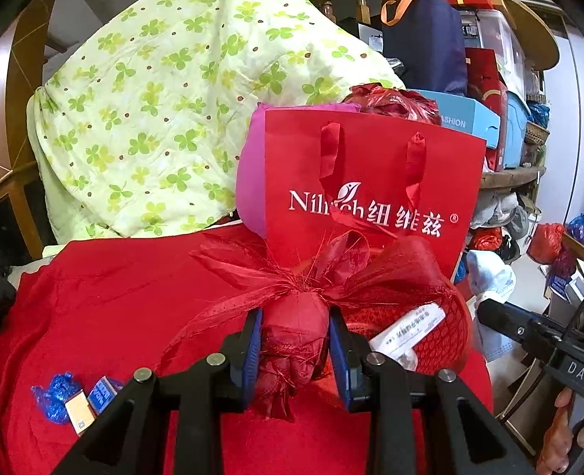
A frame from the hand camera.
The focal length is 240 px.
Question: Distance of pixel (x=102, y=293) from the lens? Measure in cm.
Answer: ~46.6 cm.

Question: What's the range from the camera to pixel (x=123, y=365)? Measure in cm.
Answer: ~30.4 cm.

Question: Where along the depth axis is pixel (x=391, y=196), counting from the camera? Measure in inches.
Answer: ~13.2 in.

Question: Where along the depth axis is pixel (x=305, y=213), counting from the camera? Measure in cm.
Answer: ~40.2 cm.

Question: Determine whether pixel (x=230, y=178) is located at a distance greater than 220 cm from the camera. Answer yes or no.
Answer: No.

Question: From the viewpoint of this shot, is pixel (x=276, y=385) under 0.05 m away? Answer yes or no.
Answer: No.

